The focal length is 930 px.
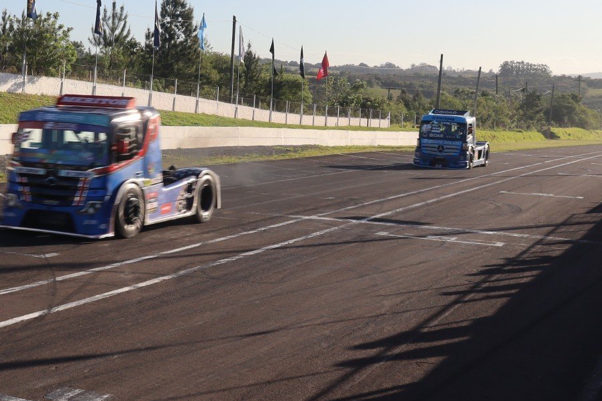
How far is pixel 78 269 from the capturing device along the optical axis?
1275 centimetres

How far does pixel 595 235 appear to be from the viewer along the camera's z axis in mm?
19922

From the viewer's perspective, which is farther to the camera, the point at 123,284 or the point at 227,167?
the point at 227,167

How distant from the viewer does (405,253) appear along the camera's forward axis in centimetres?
1594

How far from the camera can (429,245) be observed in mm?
17149

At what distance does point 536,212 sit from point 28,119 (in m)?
13.3

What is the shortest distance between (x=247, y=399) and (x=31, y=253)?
6962mm

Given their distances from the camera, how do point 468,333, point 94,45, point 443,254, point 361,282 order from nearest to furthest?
point 468,333 → point 361,282 → point 443,254 → point 94,45

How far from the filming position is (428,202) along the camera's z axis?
24924mm

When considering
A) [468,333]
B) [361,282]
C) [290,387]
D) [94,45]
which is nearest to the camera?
[290,387]

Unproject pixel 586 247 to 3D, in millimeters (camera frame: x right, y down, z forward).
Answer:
(5202, 821, 18101)

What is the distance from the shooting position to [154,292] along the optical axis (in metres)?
11.7

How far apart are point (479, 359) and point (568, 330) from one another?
206cm

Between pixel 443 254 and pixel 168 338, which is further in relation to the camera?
pixel 443 254

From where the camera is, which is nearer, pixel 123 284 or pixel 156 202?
pixel 123 284

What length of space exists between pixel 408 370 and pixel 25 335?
3817mm

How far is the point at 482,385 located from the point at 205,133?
34.5 m

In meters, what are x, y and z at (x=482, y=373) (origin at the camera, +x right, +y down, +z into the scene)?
(1.69, 1.62, 9.24)

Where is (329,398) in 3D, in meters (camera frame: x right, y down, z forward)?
(0.22, 1.66, 8.08)

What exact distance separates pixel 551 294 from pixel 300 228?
20.1ft

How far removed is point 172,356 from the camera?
900cm

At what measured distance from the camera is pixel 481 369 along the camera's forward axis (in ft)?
30.7

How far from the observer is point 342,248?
16.1 m
